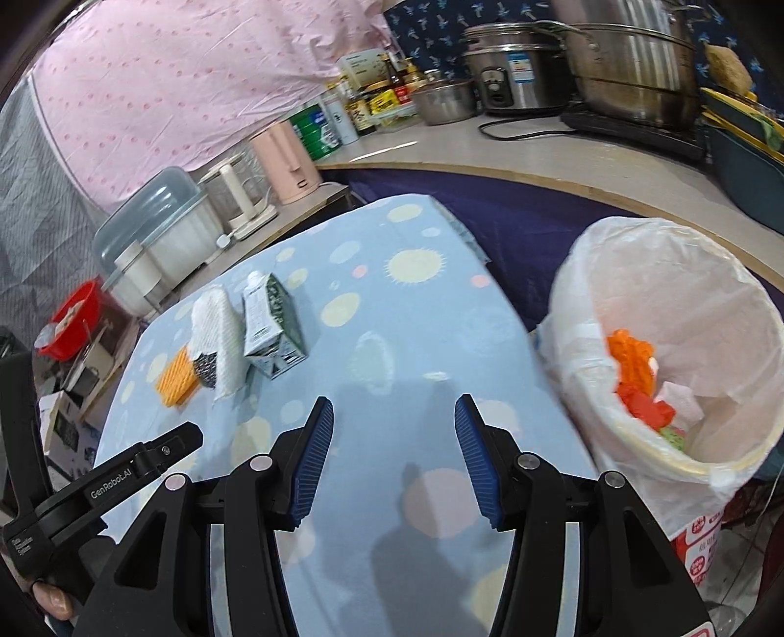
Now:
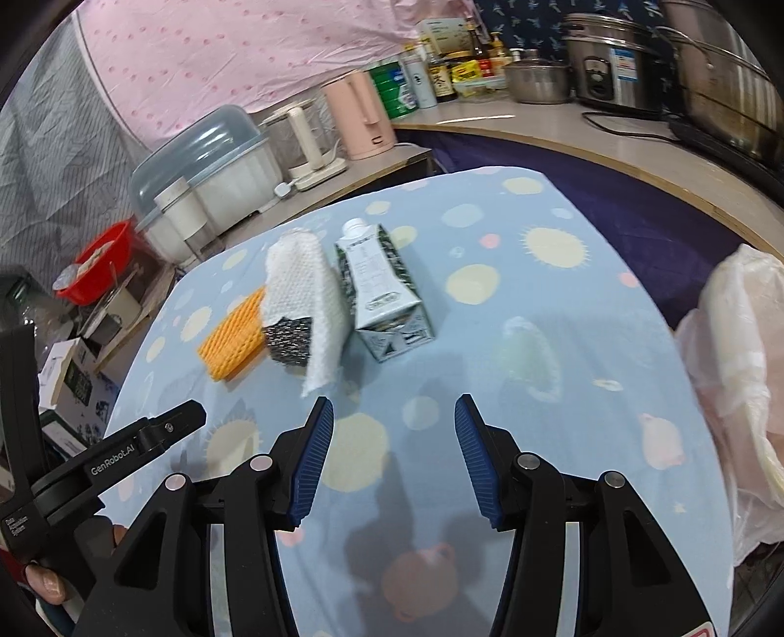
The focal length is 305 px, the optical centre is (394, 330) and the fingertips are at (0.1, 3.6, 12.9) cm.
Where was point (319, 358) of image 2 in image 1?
[219, 379]
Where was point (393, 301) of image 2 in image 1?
[266, 333]
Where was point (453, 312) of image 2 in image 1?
[323, 334]
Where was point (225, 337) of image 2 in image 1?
[174, 374]
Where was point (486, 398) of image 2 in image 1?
[337, 397]
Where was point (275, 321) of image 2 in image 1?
[197, 357]
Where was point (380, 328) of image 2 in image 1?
[263, 354]
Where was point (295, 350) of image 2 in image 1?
[213, 376]
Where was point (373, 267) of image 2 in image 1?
[259, 309]
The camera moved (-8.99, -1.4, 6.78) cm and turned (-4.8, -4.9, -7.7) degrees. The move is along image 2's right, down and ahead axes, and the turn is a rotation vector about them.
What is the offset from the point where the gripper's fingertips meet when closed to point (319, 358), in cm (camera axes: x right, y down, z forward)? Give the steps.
In image 1: (219, 379)
Lens distortion: too large to triangulate
Depth by eye ≈ 18.1 cm
Right of the camera ≈ -4.6 cm
Down from the camera ≈ 1.8 cm
Offset = (right, down, depth) - fingertips = (-4.6, 1.8, 18.1) - (0.1, 3.6, 12.9) = (-4.7, -1.8, 5.2) cm
Between the fingers? no
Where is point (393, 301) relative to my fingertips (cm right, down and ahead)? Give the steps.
In image 1: (266, 333)
Lens distortion: too large to triangulate
Depth by eye ≈ 19.8 cm
Right of the camera = (x - centre x) × depth / focal length = (393 - 394) × 19.8 / 305 = -0.1 cm
Down from the camera = (y - centre y) × depth / focal length = (301 - 330) × 19.8 / 305 = -1.9 cm
Offset = (right, down, depth) - fingertips = (-0.1, -1.9, 19.8) - (0.1, 3.6, 12.9) = (-0.2, -5.5, 6.9) cm
Between the fingers? no
